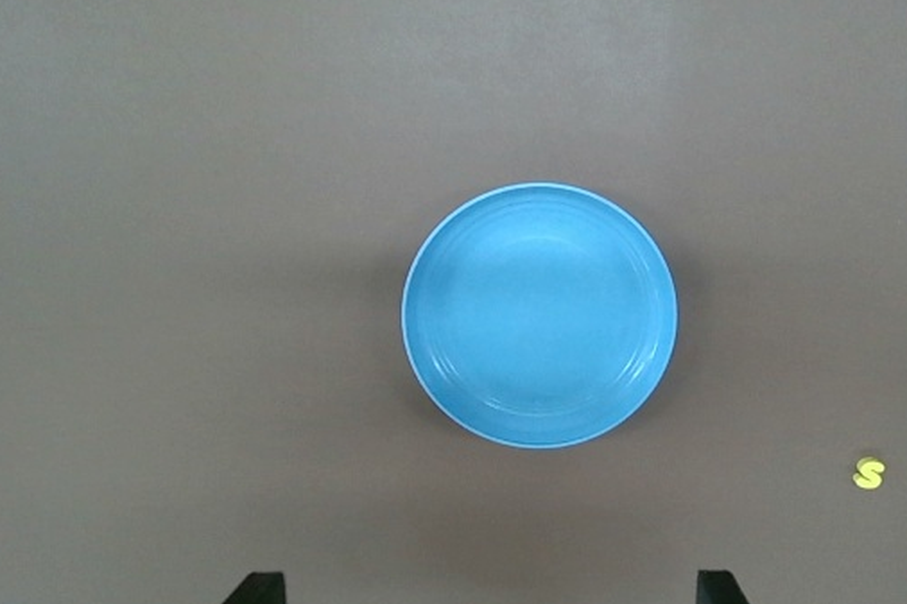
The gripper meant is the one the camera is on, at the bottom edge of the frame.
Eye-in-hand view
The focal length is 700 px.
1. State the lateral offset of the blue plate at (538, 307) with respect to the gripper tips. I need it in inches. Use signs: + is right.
0.4
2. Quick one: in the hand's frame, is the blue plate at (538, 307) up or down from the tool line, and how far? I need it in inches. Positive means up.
1.7
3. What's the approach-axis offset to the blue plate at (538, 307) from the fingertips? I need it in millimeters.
357
